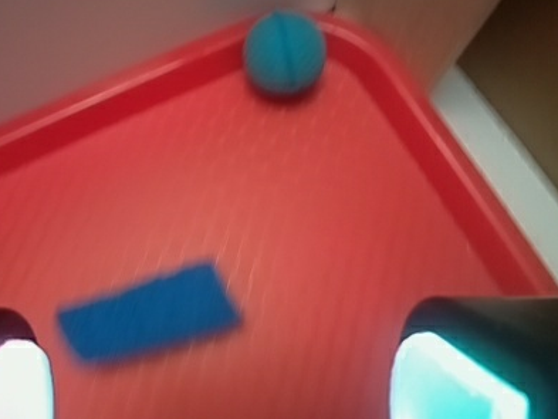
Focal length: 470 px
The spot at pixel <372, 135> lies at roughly 26 centimetres from the camera.
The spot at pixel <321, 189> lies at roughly 25 centimetres from the camera.
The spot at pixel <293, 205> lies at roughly 25 centimetres from the camera.
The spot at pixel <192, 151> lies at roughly 25 centimetres from the camera.
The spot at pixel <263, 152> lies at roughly 25 centimetres from the camera.
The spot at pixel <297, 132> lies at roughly 26 centimetres from the camera.
